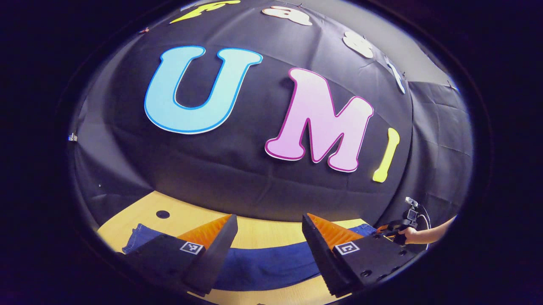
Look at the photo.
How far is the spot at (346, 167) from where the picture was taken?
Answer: 0.422 m
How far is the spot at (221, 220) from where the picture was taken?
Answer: 0.119 m
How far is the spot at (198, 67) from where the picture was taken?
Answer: 0.265 m
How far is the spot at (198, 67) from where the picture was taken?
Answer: 0.264 m
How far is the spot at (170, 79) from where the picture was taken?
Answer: 0.252 m
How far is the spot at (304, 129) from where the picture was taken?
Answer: 0.364 m
